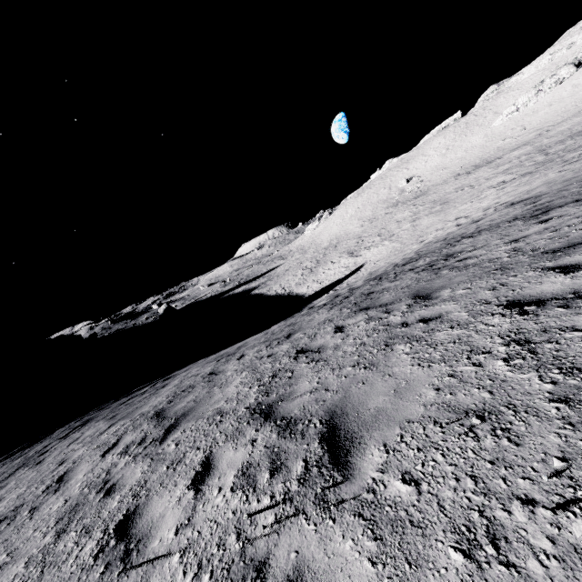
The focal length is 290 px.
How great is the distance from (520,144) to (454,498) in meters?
55.5

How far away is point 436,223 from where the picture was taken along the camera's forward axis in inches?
1168

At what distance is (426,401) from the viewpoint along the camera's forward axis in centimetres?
303

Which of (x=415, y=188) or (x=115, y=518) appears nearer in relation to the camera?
(x=115, y=518)

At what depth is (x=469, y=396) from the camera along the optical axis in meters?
2.82

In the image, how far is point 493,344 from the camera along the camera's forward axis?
341 centimetres

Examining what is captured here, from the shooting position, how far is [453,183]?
1767 inches

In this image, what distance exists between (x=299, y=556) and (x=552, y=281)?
4.57 m

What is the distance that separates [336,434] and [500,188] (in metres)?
29.1

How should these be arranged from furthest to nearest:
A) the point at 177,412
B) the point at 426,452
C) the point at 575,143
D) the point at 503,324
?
the point at 575,143
the point at 177,412
the point at 503,324
the point at 426,452

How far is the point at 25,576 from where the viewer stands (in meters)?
3.57

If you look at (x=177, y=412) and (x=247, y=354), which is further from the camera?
(x=247, y=354)

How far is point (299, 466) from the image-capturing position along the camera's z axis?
303 centimetres

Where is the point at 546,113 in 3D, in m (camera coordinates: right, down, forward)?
(39.25, -27.36, 44.78)

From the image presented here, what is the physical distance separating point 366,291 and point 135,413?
8.44m

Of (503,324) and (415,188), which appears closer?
(503,324)

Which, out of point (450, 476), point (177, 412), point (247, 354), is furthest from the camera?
point (247, 354)

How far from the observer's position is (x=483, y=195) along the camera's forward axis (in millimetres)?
26609

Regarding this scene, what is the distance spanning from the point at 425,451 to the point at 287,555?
135 centimetres

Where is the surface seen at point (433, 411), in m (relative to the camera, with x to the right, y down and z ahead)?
(1.39, 1.18, 2.85)

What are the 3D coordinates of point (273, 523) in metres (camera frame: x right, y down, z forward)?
(-0.16, 2.04, 2.56)

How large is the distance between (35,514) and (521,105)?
73.3 m

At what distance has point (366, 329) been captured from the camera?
5.98 meters
